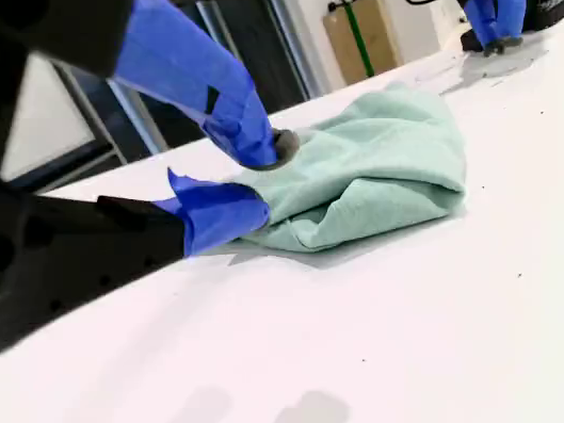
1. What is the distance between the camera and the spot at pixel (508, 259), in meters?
Approximately 0.176 meters
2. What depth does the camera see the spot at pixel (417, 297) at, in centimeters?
Approximately 17.7 centimeters
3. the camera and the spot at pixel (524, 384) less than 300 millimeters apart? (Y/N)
Y
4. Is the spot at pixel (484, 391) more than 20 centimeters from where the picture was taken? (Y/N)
N
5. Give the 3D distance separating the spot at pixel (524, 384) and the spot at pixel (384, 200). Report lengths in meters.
Approximately 0.113 meters
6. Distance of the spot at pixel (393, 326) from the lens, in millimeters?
Approximately 168 millimeters
